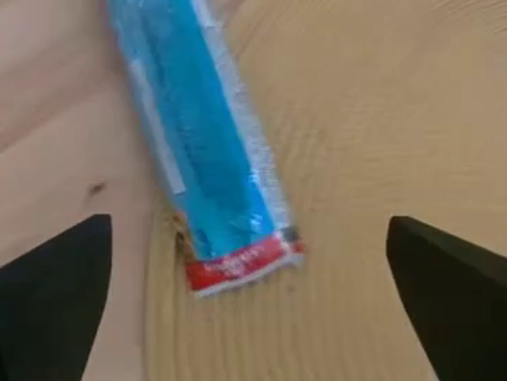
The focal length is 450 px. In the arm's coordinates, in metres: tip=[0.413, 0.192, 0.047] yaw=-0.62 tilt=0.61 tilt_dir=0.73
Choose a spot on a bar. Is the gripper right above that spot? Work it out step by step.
Bar: at (195, 188)
Where the gripper would land: (220, 253)
Offset right in the picture: about -0.009 m
Offset up in the picture: about 0.021 m
Picture right, in the arm's axes = (cos(yaw), sin(yaw)) = (cos(-0.62), sin(-0.62)) = (0.814, -0.581)
Picture up, in the arm's axes = (-sin(yaw), cos(yaw)) = (0.581, 0.814)
Move = offset right * picture right + offset up * picture up = -0.009 * (0.814, -0.581) + 0.021 * (0.581, 0.814) = (0.005, 0.022) m
Target = tip + move = (0.413, 0.192) + (0.005, 0.022) = (0.418, 0.214) m
Length of the move = sqrt(0.005^2 + 0.022^2) = 0.023 m
Lined up (within 0.02 m)? 0.023 >= 0.02, so no
